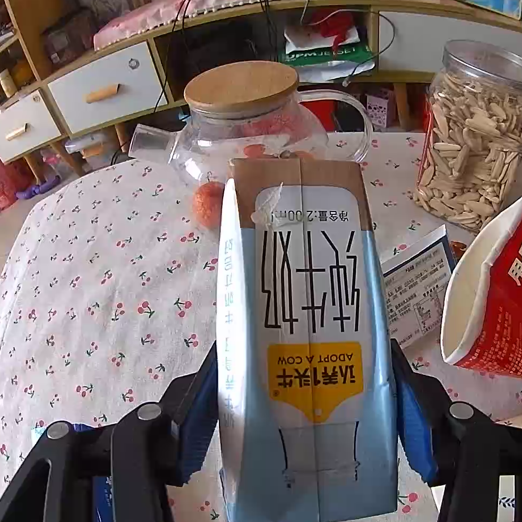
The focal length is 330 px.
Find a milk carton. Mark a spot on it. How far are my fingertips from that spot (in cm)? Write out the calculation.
Where the fingertips would meet: pixel (305, 352), depth ≈ 13.1 cm
Milk carton: pixel (307, 341), depth ≈ 9.1 cm
Ahead = object depth - fingertip depth = 9.1 - 13.1 = -4.0 cm
Right of the fingertips ≈ 0.1 cm
Down from the fingertips ≈ -1.4 cm
Distance = sqrt(ahead^2 + right^2 + down^2) = sqrt((-4.0)^2 + 0.1^2 + (-1.4)^2) = 4.2 cm
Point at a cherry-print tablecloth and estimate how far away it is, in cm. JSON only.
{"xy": [89, 288], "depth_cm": 26.7}
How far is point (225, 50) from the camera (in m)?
0.697
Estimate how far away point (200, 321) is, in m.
0.238
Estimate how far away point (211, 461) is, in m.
0.179
